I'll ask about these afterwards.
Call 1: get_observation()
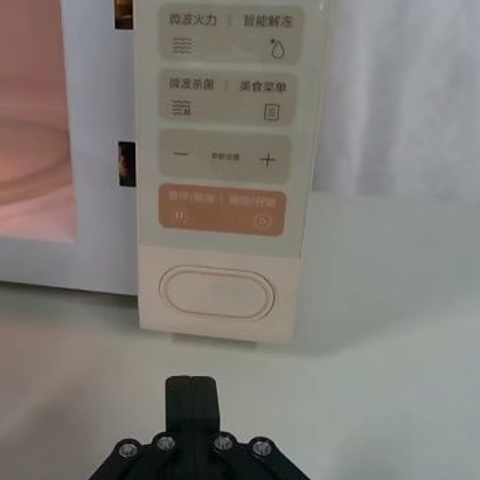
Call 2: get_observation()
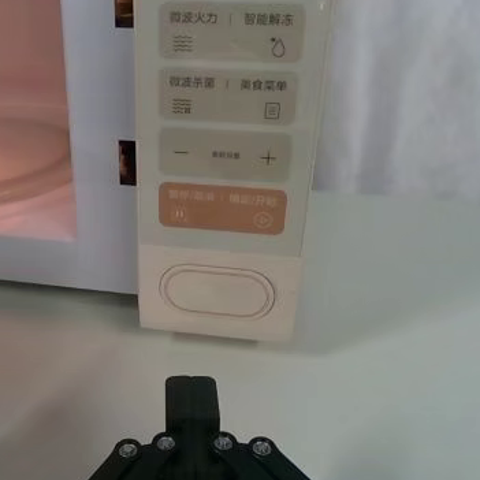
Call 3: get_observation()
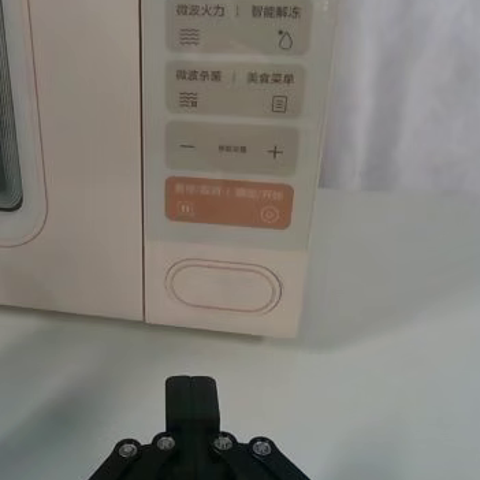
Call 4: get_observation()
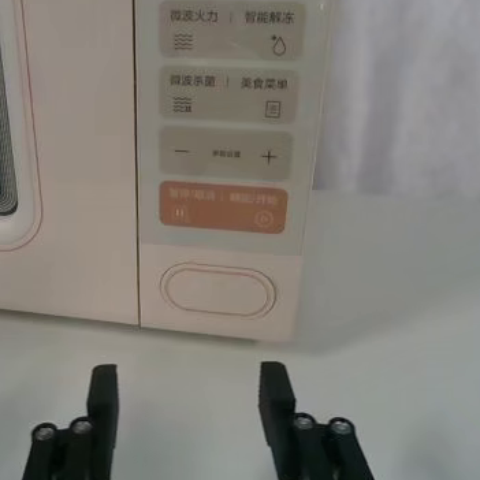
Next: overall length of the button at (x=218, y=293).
0.056 m.
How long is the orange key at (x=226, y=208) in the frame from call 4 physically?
0.058 m.
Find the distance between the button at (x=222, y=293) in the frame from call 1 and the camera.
0.269 m.
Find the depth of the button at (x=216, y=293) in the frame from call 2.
0.270 m.
